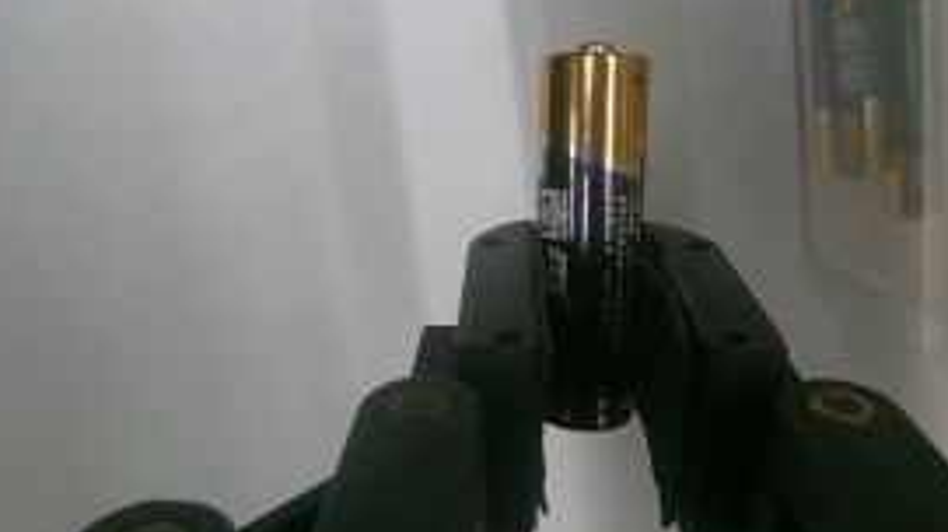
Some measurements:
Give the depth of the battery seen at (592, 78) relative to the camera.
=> 8.9 cm
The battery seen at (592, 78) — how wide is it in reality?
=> 1.3 cm
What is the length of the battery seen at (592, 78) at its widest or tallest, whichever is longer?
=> 4.9 cm
